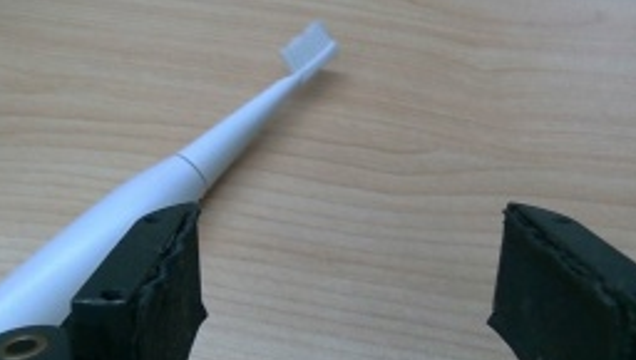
**Looking at this photo, what's the depth of the surface at <75, 58> in millimetres?**
239 millimetres

**Depth of the surface at <453, 170> from the viewer in millimetres?**
192 millimetres

**Find the distance between the surface at <147, 182> and the camera. Measure in millimetres.**
167 millimetres

